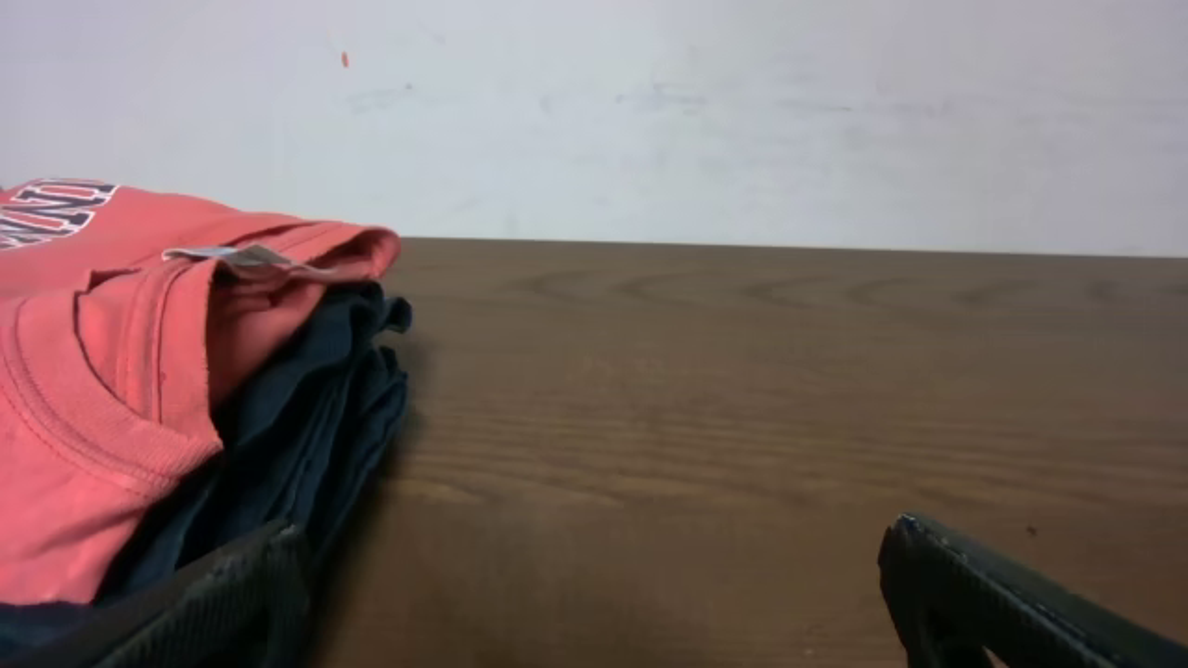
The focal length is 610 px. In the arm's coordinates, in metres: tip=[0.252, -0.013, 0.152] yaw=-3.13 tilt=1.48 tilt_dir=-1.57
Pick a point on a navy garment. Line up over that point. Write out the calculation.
Navy garment: at (307, 423)
Where the gripper would land: below the image
Error right in the image ~ -0.114 m
Error up in the image ~ 0.128 m
Image right, in the arm's axes = (cos(yaw), sin(yaw)) = (cos(-3.13), sin(-3.13)) = (-1.000, -0.012)
Image up, in the arm's axes = (-sin(yaw), cos(yaw)) = (0.012, -1.000)
Move = error right * image right + error up * image up = -0.114 * (-1.000, -0.012) + 0.128 * (0.012, -1.000) = (0.116, -0.127) m
Goal = tip + move = (0.252, -0.013) + (0.116, -0.127) = (0.368, -0.140) m
Distance to move = sqrt(0.116**2 + (-0.127)**2) = 0.172 m
Lined up before the move (within 0.02 m)? 0.172 >= 0.02, so no
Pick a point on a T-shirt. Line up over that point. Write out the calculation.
T-shirt: at (138, 333)
Where the gripper would land: below the image
Error right in the image ~ -0.147 m
Error up in the image ~ 0.103 m
Image right, in the arm's axes = (cos(yaw), sin(yaw)) = (cos(-3.13), sin(-3.13)) = (-1.000, -0.012)
Image up, in the arm's axes = (-sin(yaw), cos(yaw)) = (0.012, -1.000)
Move = error right * image right + error up * image up = -0.147 * (-1.000, -0.012) + 0.103 * (0.012, -1.000) = (0.148, -0.101) m
Goal = tip + move = (0.252, -0.013) + (0.148, -0.101) = (0.400, -0.114) m
Distance to move = sqrt(0.148**2 + (-0.101)**2) = 0.179 m
Lined up before the move (within 0.02 m)? 0.179 >= 0.02, so no
